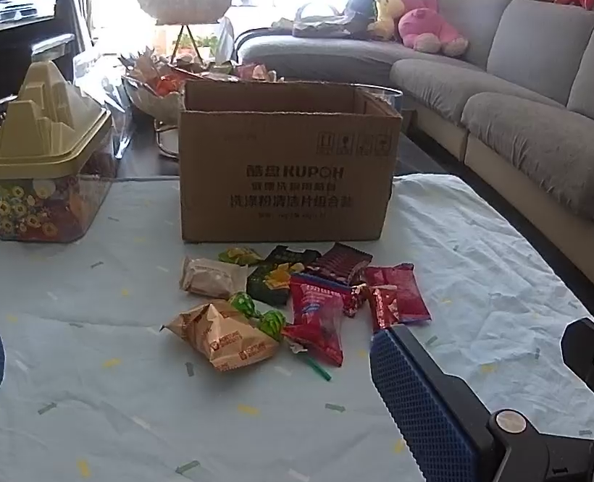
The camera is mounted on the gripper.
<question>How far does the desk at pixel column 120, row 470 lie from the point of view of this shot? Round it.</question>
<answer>0.24 m</answer>
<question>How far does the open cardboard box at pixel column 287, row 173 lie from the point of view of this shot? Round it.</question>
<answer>0.46 m</answer>
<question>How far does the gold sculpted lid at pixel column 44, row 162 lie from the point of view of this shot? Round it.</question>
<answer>0.40 m</answer>
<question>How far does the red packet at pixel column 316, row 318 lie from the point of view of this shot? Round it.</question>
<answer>0.35 m</answer>
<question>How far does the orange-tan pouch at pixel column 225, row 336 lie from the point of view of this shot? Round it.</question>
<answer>0.32 m</answer>
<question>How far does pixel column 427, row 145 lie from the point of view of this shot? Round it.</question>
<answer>1.96 m</answer>
